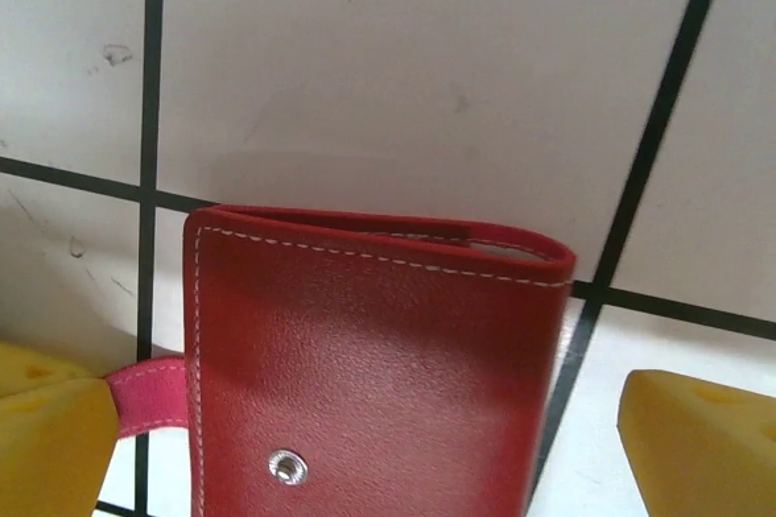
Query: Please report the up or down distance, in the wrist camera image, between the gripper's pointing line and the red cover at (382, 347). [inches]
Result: Up: 0.2 inches.
